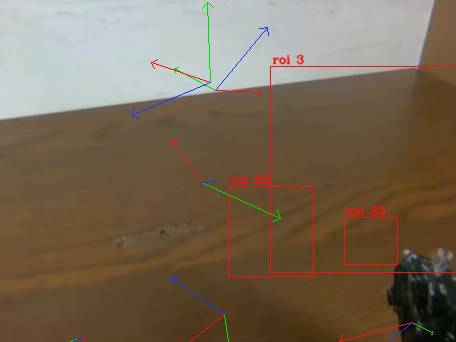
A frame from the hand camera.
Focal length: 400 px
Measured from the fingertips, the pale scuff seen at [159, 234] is 0.267 meters away.
